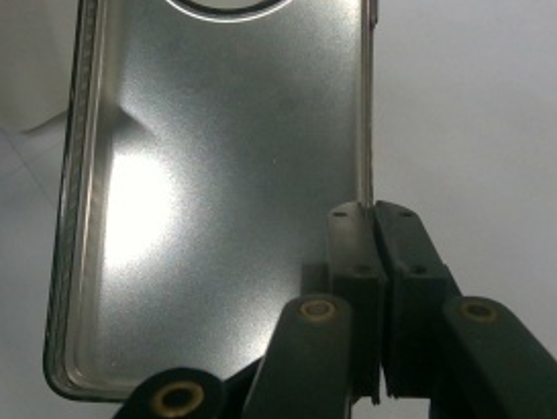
Would you say the spot at <474, 268> sits under 0.13 m away from the camera? Reply YES or NO.
NO
Distance of the spot at <268, 107> relative to the spot at <86, 309>?
0.060 m
What is the true 3D distance from the spot at <76, 246> to the spot at <456, 152>?
0.209 m
Give the range difference of the spot at <468, 160> relative to the spot at <227, 272>.
0.142 m
So how far away from us is the spot at <76, 246> in this picture?
0.102 m
Is the camera closer to the spot at <456, 152> than to the spot at <86, 309>? Reply YES or NO.
NO
